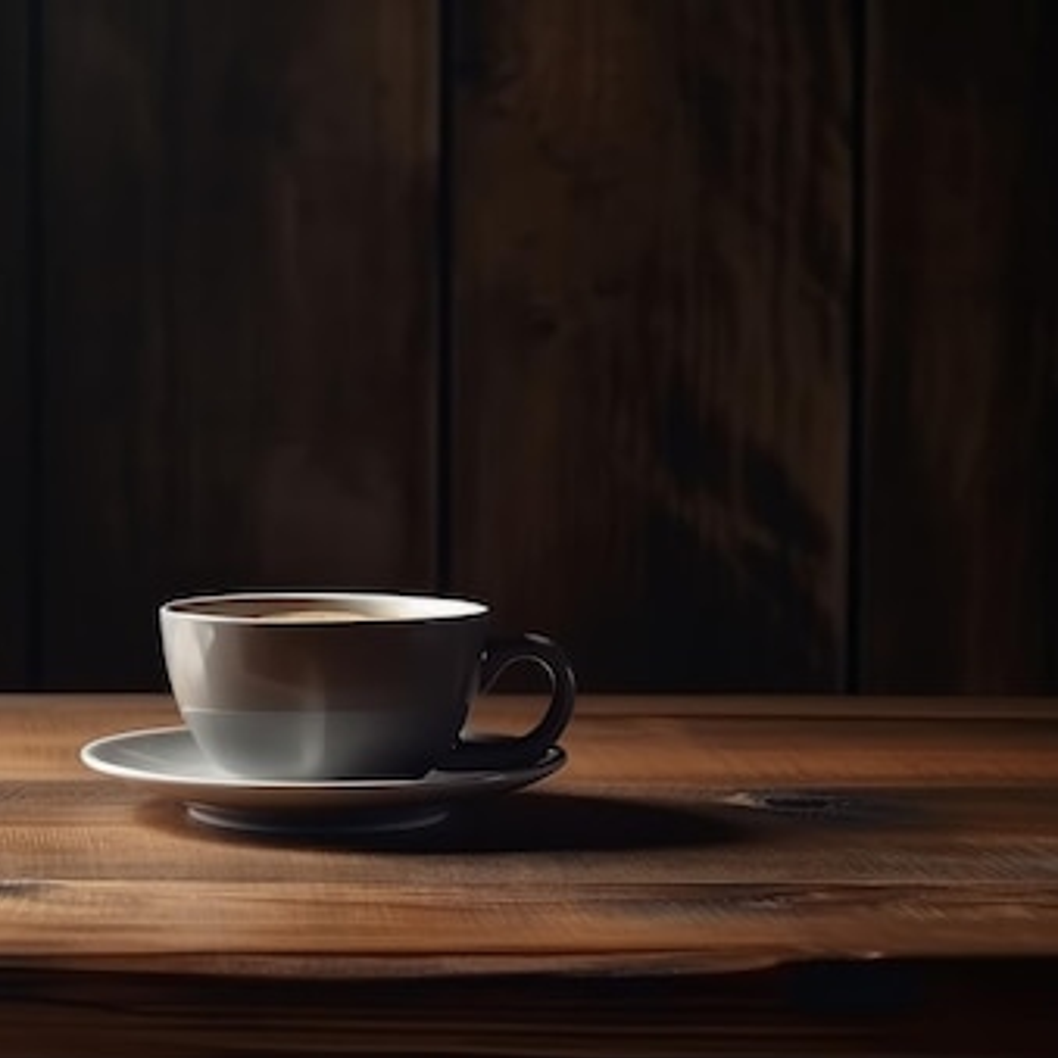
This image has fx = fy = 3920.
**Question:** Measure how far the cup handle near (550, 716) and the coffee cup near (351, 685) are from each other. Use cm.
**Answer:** 8.6 centimetres

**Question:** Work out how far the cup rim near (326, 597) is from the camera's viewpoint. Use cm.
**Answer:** 125.5 centimetres

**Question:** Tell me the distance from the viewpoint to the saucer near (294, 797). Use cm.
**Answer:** 113.9 centimetres

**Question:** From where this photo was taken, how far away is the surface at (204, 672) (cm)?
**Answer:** 118.1 centimetres

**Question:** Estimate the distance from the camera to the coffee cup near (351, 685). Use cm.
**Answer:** 116.3 centimetres

